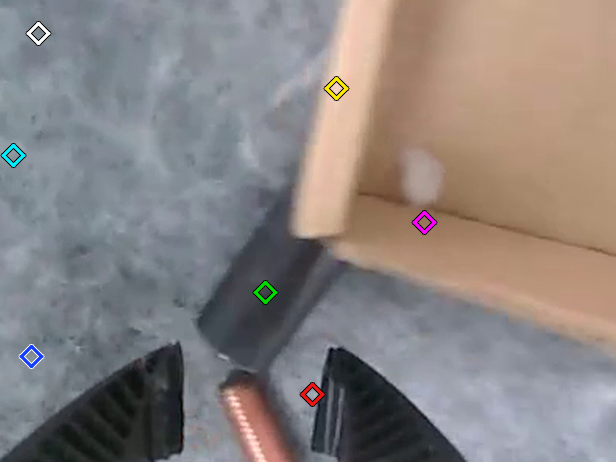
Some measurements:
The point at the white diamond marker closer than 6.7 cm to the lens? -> No.
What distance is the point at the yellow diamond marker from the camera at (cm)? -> 10.1 cm.
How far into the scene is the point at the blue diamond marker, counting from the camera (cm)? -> 15.9 cm.
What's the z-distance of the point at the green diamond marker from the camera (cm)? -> 14.3 cm.
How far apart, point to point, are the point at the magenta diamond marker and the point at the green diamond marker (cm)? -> 3.4 cm.
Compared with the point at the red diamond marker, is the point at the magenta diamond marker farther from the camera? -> No.
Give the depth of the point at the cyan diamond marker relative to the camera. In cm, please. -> 14.8 cm.
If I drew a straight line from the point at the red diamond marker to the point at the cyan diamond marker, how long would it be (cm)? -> 8.5 cm.
